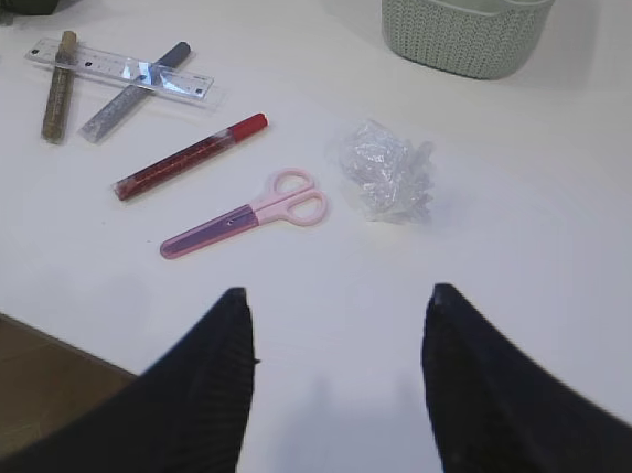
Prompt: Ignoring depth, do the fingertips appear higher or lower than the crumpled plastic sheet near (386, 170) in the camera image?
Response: Lower

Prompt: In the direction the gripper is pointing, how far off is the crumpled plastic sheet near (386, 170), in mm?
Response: About 267 mm

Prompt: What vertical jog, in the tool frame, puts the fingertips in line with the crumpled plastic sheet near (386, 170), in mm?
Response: 80 mm down

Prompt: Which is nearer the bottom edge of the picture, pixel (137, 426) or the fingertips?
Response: Pixel (137, 426)

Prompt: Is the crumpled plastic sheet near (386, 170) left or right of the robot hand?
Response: Right

